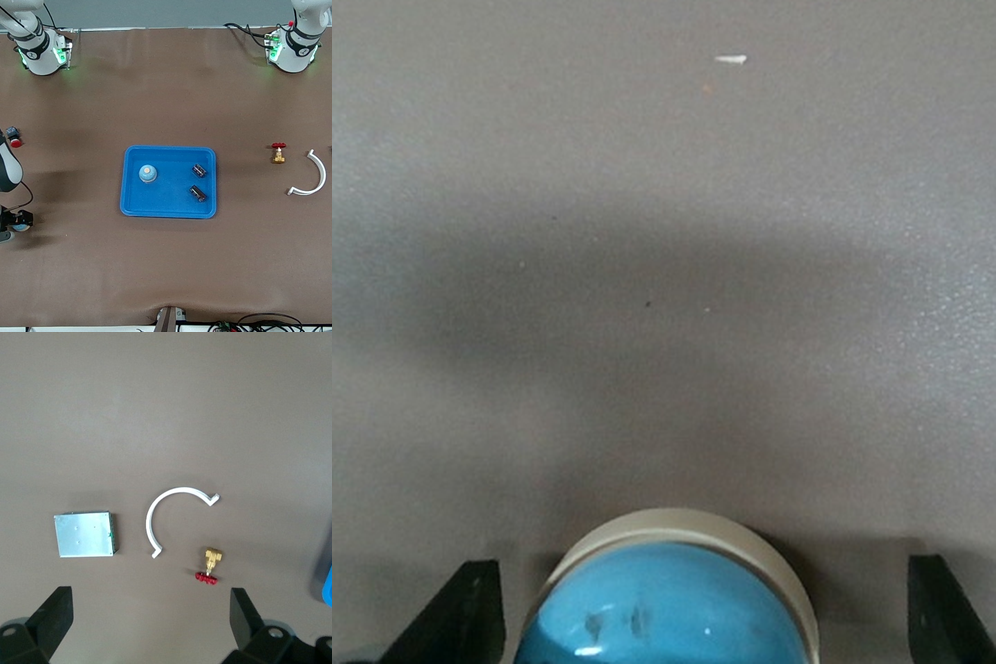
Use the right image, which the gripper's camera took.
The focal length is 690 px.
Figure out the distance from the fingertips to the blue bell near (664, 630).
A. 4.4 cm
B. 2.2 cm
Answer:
A
